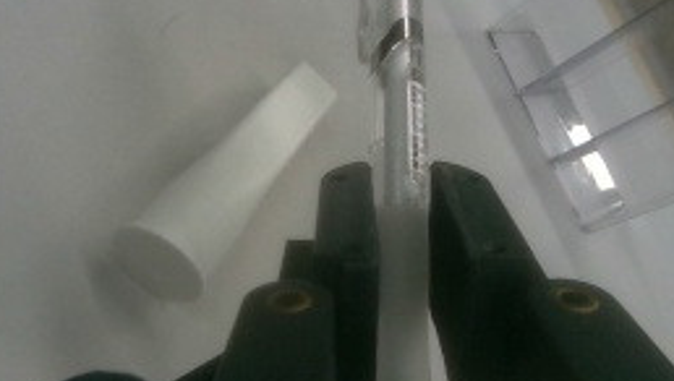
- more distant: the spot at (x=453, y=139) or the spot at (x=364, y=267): the spot at (x=453, y=139)
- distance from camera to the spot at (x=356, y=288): 2.8 inches
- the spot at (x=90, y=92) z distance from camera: 6.6 inches
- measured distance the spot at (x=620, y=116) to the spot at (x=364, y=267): 9.7 inches
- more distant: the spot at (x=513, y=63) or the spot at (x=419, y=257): the spot at (x=513, y=63)
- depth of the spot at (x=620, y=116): 10.7 inches
